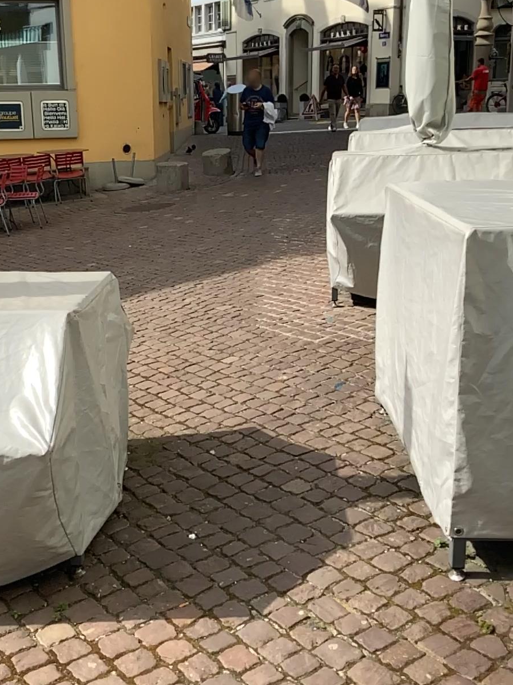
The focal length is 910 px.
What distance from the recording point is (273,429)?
12.7 feet

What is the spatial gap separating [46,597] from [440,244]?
1571mm

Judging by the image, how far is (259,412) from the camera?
4053mm

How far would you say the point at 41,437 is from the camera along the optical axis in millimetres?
2537

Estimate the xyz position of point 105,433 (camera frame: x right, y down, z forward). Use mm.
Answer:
(-514, 311, 3086)

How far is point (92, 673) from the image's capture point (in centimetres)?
236

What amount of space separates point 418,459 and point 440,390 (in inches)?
16.1

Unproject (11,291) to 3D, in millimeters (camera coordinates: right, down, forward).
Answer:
(-790, -163, 2903)

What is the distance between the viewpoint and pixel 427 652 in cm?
234

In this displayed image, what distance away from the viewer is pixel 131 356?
4.89 m

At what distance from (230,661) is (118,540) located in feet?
2.68

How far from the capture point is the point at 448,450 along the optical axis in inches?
104

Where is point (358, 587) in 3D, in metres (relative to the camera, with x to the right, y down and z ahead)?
(0.30, 0.71, 2.66)

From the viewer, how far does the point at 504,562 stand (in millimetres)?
2734

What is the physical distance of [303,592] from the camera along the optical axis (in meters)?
2.66
